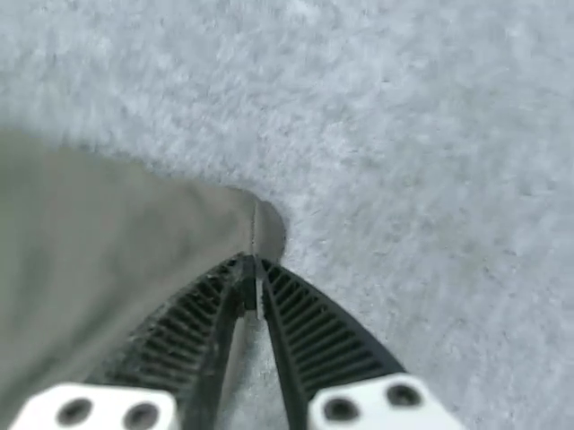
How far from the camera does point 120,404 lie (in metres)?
0.073

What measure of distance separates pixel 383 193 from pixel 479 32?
0.106 meters

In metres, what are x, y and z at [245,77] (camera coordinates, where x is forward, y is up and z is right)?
(0.210, 0.068, -0.019)

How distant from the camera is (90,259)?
19.1cm

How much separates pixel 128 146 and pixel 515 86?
0.219 m

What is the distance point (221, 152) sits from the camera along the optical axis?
21.0 cm

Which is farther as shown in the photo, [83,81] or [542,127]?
[542,127]

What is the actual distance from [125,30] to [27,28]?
44mm

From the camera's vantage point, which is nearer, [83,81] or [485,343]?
[83,81]

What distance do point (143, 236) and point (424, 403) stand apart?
15.6 cm

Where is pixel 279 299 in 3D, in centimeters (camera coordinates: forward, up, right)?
(11.1, -2.4, -0.1)

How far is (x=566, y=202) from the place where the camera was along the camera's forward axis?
0.833 feet

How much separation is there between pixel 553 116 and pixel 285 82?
0.166m

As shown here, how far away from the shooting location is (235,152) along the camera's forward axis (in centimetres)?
21.2

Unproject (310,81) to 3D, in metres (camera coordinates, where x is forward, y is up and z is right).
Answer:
(0.215, 0.068, 0.015)

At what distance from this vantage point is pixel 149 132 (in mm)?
202

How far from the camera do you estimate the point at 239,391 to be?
221 millimetres

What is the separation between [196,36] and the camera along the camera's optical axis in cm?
20.3

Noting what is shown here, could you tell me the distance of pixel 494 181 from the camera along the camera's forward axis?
242 millimetres

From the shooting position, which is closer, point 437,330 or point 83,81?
point 83,81

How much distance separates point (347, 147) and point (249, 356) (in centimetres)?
12.5
